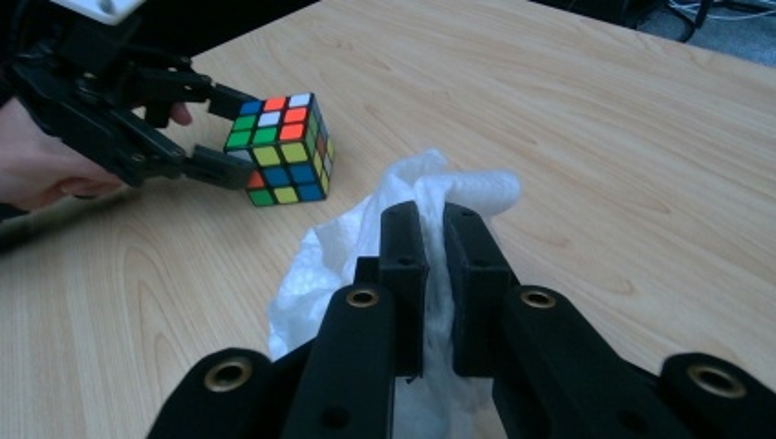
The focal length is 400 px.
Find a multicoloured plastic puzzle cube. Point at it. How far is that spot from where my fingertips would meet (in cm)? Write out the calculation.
Where the fingertips would meet: pixel (418, 242), depth: about 11.2 cm
Multicoloured plastic puzzle cube: pixel (279, 136), depth: about 25.6 cm
Forward = object depth - fingertip depth = 25.6 - 11.2 = 14.4 cm
Right of the fingertips: about -7.8 cm
Down from the fingertips: about -6.0 cm
Straight-line distance = sqrt(forward^2 + right^2 + down^2) = sqrt(14.4^2 + (-7.8)^2 + (-6.0)^2) = 17.4 cm
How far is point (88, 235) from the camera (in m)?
0.310
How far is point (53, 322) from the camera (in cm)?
25.8
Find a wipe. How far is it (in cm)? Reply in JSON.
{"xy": [440, 399], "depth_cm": 9.3}
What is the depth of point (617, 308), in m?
0.206
